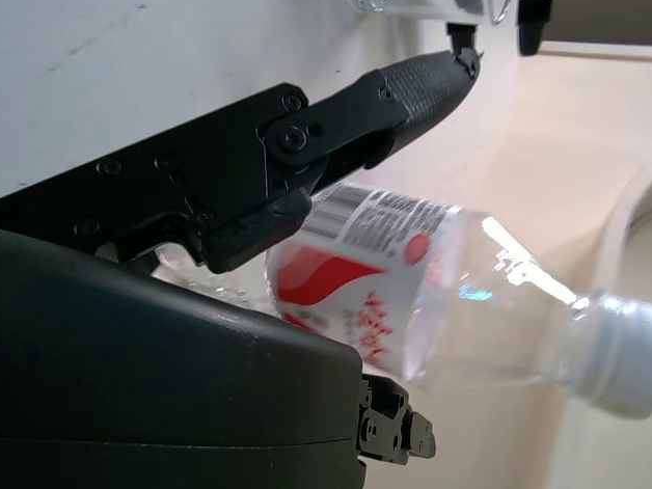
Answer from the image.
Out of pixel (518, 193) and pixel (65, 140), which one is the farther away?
pixel (518, 193)
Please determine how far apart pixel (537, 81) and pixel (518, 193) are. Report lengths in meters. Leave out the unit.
0.344
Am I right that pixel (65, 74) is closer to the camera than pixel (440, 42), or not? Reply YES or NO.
YES
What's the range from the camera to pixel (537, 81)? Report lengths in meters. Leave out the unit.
1.041
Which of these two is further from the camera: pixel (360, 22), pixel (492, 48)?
pixel (492, 48)
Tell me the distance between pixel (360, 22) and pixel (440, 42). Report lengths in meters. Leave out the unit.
0.168
